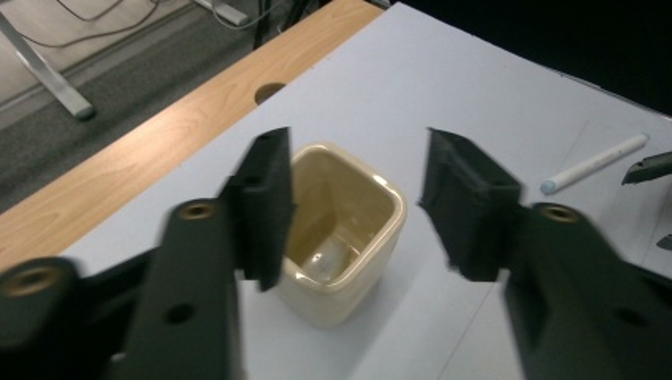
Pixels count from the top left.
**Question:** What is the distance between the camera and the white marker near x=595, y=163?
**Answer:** 34.4 cm

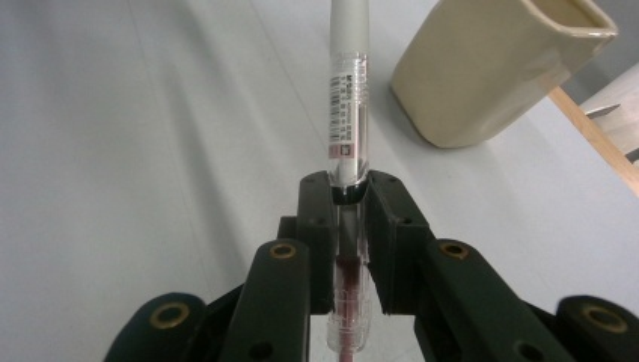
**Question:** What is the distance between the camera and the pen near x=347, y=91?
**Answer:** 8.8 cm

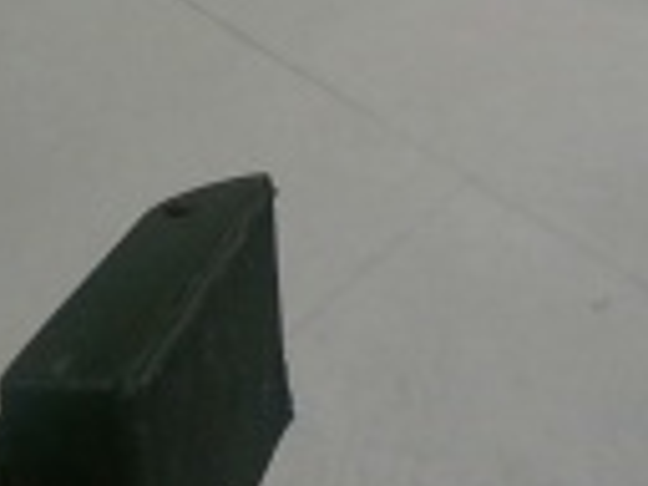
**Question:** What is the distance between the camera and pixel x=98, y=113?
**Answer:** 22.5 cm

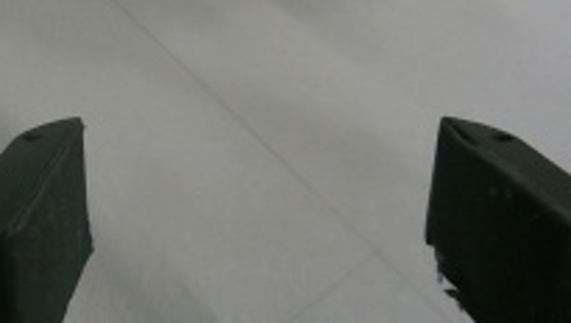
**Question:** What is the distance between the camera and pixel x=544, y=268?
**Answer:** 7.9 cm

